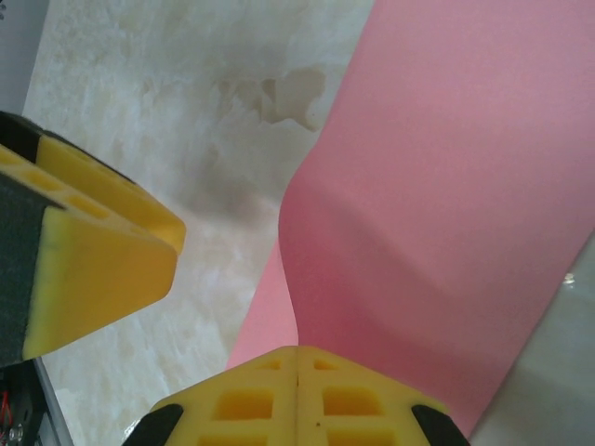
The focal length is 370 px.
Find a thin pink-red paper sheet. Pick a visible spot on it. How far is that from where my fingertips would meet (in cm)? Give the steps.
Where the fingertips would meet: at (300, 365), depth ≈ 9.3 cm
Thin pink-red paper sheet: at (437, 218), depth ≈ 11.6 cm
Forward = object depth − fingertip depth = 11.6 − 9.3 = 2.3 cm
Right of the fingertips ≈ 4.4 cm
Down from the fingertips ≈ -3.8 cm
Total distance = √(forward² + right² + down²) = √(2.3² + 4.4² + (-3.8)²) = 6.3 cm
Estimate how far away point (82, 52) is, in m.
0.363
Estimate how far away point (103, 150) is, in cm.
29.5
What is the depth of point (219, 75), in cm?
20.2
